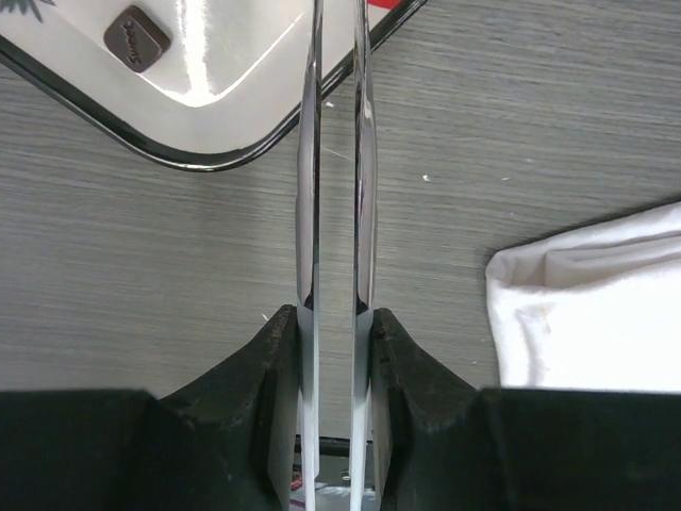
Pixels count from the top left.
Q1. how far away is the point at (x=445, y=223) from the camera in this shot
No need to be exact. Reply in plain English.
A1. The estimated depth of the point at (x=445, y=223) from the camera is 23 cm.

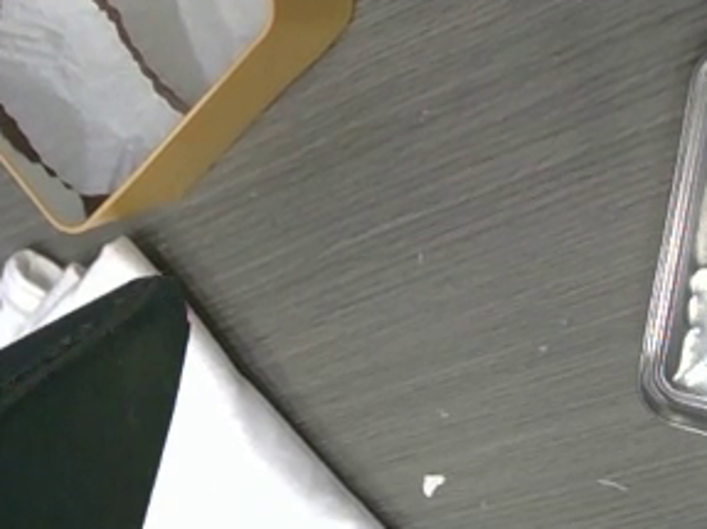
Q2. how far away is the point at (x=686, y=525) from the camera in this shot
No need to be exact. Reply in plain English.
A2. The estimated depth of the point at (x=686, y=525) from the camera is 34 cm.

